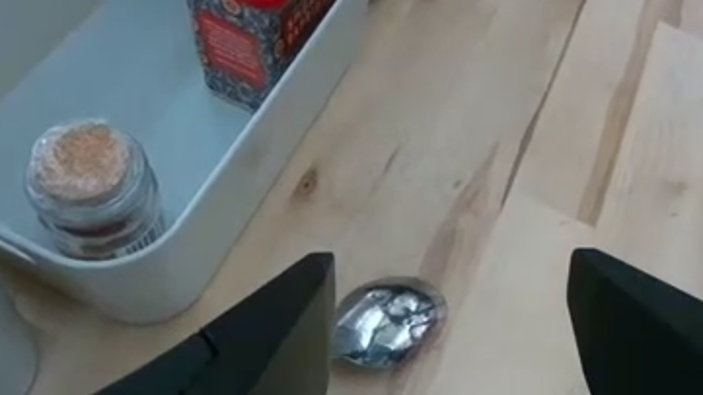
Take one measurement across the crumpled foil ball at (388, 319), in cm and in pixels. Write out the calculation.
True size ≈ 3.6 cm
Edge pixels: (388, 279), (388, 368)
Size in the image = 368 − 279 = 89 px
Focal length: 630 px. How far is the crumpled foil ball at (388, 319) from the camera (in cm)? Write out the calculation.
Distance from the camera = focal length × true size ÷ size in the image = 630 × 3.6 ÷ 89 = 25.5 cm
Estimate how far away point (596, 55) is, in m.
0.35
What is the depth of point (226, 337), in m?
0.07
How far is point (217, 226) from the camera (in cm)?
21.8
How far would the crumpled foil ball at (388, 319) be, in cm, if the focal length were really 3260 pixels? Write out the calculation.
Distance from the camera = focal length × true size ÷ size in the image = 3260 × 3.6 ÷ 89 = 131.9 cm
